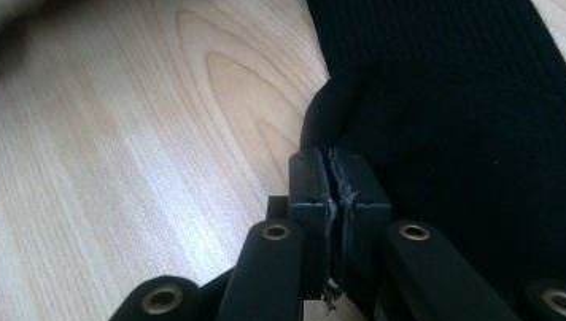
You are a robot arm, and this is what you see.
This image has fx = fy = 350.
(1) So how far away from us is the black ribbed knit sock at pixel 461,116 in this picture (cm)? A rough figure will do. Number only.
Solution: 9
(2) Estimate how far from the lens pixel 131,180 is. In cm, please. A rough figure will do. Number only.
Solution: 13
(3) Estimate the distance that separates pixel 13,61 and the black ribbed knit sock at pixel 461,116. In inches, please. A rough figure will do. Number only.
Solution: 7
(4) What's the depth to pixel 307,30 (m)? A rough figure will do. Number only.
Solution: 0.13
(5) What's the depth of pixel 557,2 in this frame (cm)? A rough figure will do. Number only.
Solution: 12
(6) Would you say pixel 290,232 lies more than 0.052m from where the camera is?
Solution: yes
